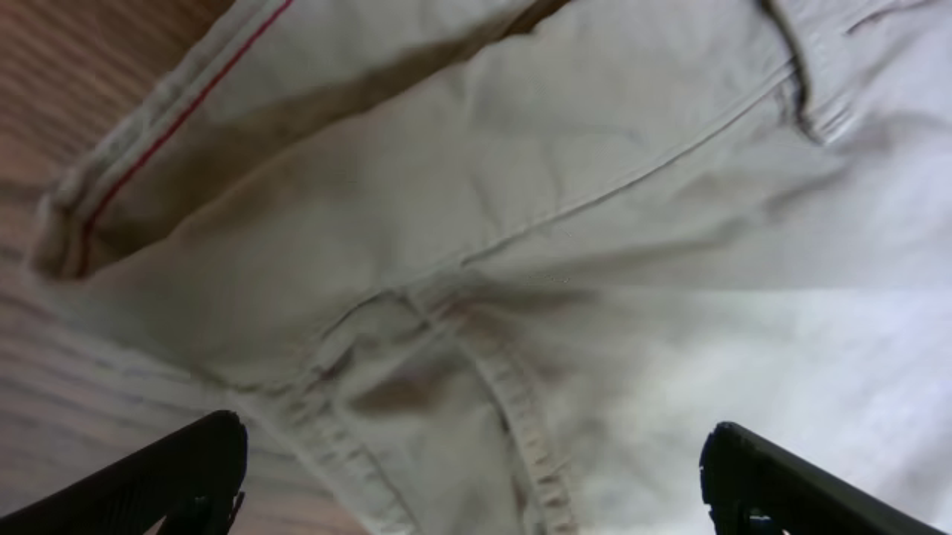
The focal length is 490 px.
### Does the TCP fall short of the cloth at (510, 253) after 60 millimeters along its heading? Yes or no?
no

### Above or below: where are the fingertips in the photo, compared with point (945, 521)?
above

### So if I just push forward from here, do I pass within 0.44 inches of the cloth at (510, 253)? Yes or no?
no

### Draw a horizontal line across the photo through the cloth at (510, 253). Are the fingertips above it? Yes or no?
no

